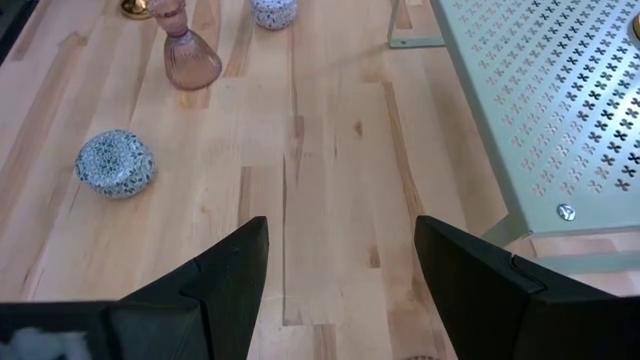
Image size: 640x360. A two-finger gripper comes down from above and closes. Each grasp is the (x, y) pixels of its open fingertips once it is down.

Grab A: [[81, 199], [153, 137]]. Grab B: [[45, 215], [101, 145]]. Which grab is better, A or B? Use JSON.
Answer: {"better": "A", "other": "slips"}

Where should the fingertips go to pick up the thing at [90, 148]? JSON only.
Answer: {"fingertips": [[89, 201], [158, 145]]}

